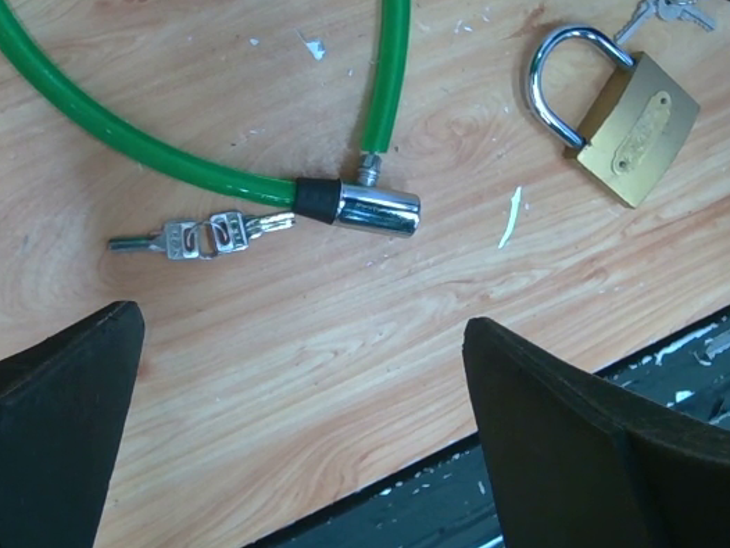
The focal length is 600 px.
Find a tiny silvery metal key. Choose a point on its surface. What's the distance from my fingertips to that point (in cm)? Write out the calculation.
Where the fingertips would meet: at (300, 320), depth ≈ 14.9 cm
Tiny silvery metal key: at (192, 240), depth ≈ 27.4 cm
Forward = object depth − fingertip depth = 27.4 − 14.9 = 12.5 cm
Right of the fingertips ≈ -5.0 cm
Down from the fingertips ≈ -2.1 cm
Total distance = √(forward² + right² + down²) = √(12.5² + (-5.0)² + (-2.1)²) = 13.6 cm
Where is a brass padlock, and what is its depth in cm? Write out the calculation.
Position in the image: (625, 143)
Edges: (567, 152), (647, 55)
Size in pixels = √((647 − 567)² + (152 − 55)²) = 126 px
True size ≈ 6.4 cm
Distance from the camera = focal length × true size ÷ size in pixels = 600 × 6.4 ÷ 126 = 30.5 cm
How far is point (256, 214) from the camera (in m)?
0.284
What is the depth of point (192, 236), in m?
0.274
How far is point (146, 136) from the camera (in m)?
0.258
